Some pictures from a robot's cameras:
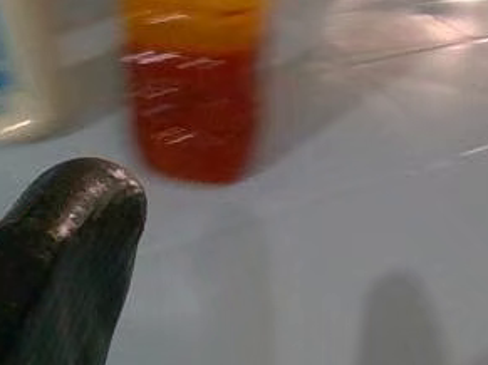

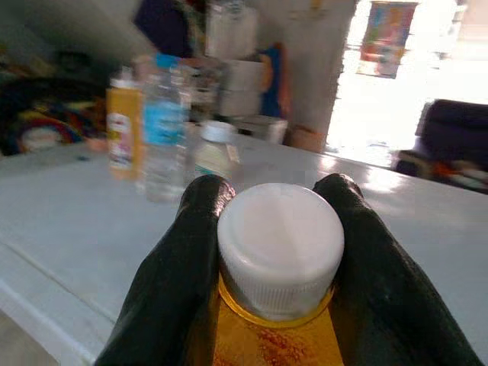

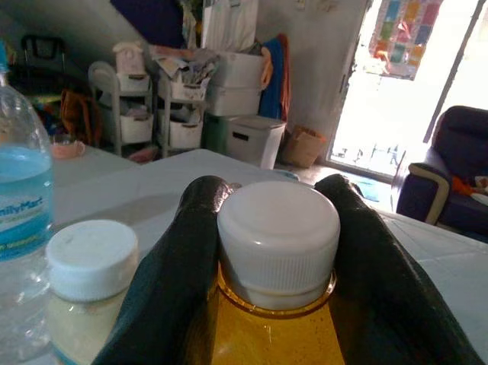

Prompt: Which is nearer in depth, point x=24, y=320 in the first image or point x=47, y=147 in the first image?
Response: Point x=24, y=320 in the first image

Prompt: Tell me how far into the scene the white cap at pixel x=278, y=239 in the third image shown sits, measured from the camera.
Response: 6.1 centimetres

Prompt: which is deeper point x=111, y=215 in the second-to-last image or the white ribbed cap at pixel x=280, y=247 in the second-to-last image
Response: Point x=111, y=215 in the second-to-last image

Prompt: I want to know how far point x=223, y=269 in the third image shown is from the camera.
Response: 6.7 centimetres

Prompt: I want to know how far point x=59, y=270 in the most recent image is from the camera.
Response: 12.7 centimetres

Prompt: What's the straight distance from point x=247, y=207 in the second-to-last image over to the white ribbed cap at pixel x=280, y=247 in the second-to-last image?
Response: 1.3 centimetres

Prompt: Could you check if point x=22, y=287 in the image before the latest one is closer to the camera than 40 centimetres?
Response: Yes

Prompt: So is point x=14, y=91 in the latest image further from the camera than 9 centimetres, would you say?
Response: Yes

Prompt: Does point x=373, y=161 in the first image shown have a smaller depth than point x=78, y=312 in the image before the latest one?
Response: No

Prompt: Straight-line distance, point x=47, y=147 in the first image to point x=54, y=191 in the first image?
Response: 22.6 centimetres

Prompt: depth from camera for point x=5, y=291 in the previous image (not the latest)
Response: 26.4 centimetres

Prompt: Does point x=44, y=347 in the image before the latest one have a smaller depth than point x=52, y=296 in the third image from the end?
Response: No

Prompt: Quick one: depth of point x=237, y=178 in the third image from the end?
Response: 28.5 centimetres

